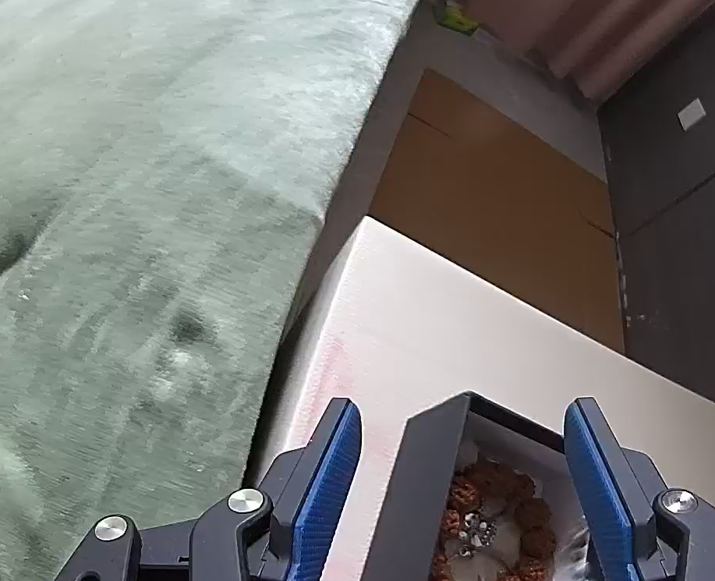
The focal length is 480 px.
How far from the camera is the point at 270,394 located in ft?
0.872

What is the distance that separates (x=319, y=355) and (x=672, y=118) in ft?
4.534

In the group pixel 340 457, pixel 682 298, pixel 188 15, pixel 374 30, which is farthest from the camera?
pixel 682 298

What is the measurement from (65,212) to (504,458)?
0.271 meters

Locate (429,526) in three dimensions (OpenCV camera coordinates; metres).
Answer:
(0.025, 0.094, 0.173)

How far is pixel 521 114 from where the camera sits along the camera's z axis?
1292 mm

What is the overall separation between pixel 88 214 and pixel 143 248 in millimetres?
39

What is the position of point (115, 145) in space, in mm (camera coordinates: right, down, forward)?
(-148, -83, 251)

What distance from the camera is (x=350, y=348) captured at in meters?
0.257

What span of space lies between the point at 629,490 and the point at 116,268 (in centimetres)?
23.4

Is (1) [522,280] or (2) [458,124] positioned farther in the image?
(2) [458,124]

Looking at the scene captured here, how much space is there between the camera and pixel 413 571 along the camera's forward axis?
16.4 centimetres

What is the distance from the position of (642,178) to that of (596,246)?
0.904 ft

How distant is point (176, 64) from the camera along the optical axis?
296 mm

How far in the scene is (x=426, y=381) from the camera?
10.47 inches

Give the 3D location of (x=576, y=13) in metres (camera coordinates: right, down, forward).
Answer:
(0.650, -0.889, 1.221)

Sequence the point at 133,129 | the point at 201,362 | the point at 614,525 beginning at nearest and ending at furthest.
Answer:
the point at 614,525 → the point at 201,362 → the point at 133,129

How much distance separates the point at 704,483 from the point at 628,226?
1.028 meters

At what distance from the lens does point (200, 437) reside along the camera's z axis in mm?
207

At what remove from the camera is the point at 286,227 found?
27.9 cm

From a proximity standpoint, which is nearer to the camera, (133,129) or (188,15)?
(133,129)

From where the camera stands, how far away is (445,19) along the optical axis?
1.356 meters

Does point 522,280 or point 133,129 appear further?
point 522,280
